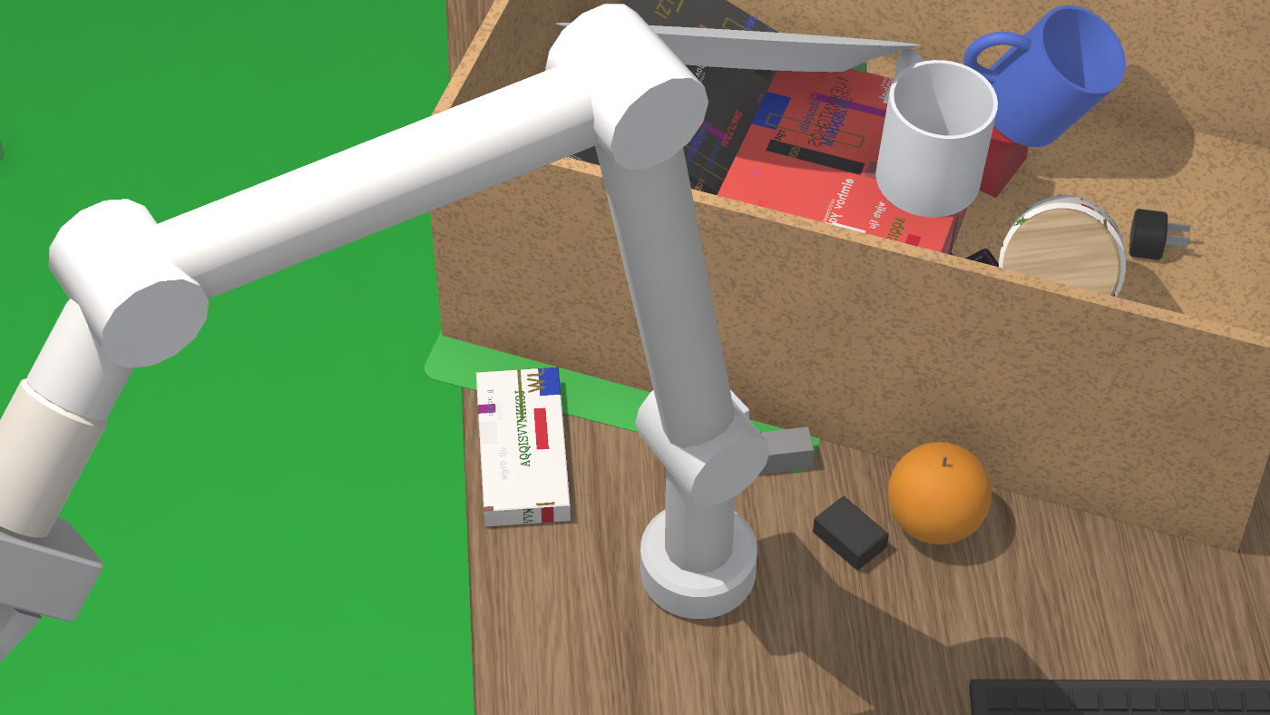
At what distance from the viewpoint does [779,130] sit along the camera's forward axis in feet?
6.092

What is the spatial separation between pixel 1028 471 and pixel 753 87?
1.271ft

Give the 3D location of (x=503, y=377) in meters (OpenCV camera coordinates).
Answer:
(-0.096, 0.015, 1.855)

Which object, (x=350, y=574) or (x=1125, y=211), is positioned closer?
(x=1125, y=211)

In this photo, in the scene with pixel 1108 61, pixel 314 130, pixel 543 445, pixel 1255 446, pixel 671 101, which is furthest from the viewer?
pixel 314 130

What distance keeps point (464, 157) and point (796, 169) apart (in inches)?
21.18

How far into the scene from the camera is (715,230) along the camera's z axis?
171.0 cm

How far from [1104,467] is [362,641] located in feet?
3.278

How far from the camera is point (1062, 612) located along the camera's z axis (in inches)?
68.97

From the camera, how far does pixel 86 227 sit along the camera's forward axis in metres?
1.327

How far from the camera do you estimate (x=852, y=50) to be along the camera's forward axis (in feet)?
5.692

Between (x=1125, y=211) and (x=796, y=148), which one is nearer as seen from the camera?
(x=796, y=148)

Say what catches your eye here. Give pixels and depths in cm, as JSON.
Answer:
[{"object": "mug", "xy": [1037, 83], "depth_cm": 190.0}, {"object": "box", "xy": [522, 447], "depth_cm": 181.5}]

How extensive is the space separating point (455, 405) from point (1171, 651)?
45.06 inches

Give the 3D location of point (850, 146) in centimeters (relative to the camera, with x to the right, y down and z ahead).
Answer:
(15.7, -15.3, 184.9)

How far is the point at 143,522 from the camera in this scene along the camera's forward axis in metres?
2.626

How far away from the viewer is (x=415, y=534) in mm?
2615

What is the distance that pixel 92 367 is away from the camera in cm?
132.5
